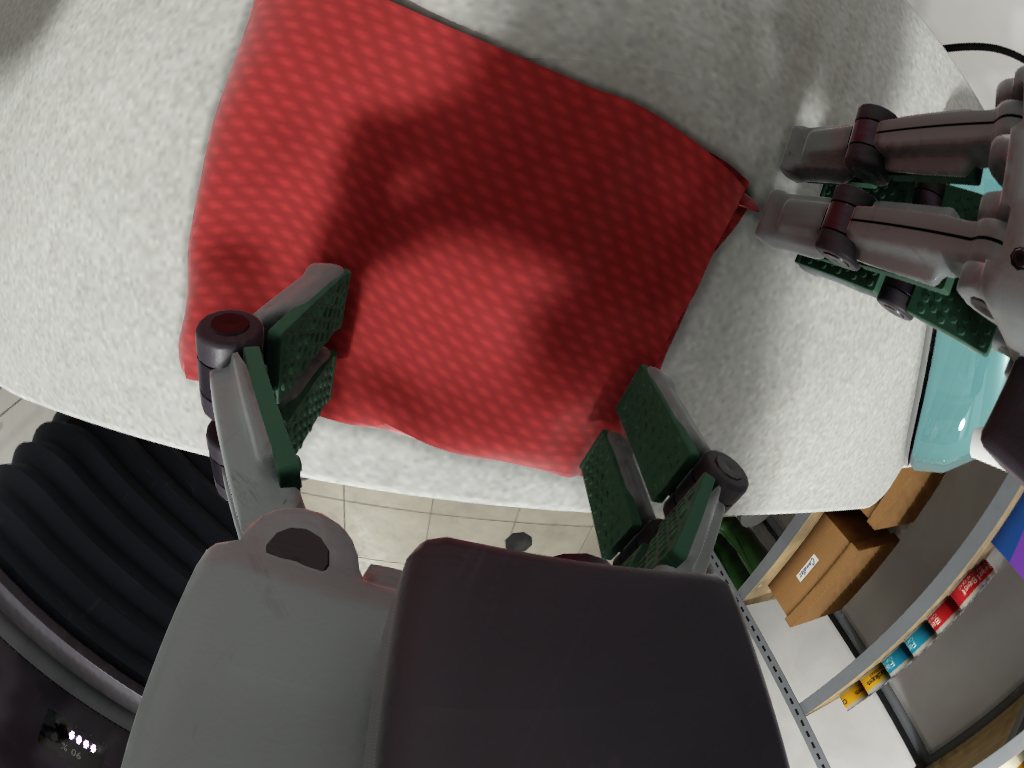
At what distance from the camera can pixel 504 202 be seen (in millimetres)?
135

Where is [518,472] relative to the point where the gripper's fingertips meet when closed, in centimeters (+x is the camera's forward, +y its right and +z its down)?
(5.9, 1.4, 4.0)

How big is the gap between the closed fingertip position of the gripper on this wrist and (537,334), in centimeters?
3.8

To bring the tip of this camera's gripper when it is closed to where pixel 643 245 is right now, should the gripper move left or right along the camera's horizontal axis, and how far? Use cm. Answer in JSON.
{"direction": "right", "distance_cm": 6.0}

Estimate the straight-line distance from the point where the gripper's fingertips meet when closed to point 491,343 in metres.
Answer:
0.029

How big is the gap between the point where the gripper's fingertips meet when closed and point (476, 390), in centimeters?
2.9

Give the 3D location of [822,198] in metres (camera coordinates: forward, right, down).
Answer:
(0.098, 0.100, -0.060)

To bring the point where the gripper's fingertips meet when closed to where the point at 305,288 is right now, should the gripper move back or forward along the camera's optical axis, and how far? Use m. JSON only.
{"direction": "back", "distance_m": 0.039}

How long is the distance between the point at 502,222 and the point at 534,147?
29 millimetres

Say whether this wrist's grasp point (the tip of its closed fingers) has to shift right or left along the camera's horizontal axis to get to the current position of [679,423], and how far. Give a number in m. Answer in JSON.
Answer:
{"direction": "right", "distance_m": 0.059}

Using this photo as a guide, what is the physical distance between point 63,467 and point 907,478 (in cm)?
136.7

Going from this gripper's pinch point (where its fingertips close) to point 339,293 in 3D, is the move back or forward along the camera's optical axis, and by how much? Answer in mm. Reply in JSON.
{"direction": "back", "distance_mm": 21}

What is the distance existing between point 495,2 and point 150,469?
460 millimetres

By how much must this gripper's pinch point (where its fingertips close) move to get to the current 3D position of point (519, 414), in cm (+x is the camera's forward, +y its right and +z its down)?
(3.0, 1.4, 1.0)

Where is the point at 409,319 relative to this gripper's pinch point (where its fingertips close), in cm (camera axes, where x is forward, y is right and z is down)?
(1.5, -2.7, -2.6)

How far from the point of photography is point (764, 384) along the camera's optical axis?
190 millimetres

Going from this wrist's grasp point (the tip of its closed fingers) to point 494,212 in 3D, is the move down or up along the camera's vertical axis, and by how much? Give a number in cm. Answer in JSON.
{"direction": "up", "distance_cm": 6.1}

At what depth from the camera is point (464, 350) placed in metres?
0.159

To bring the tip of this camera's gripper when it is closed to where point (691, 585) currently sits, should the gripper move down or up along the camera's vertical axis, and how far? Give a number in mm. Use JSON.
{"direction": "down", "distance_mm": 16}

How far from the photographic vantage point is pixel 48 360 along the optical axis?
0.130 m
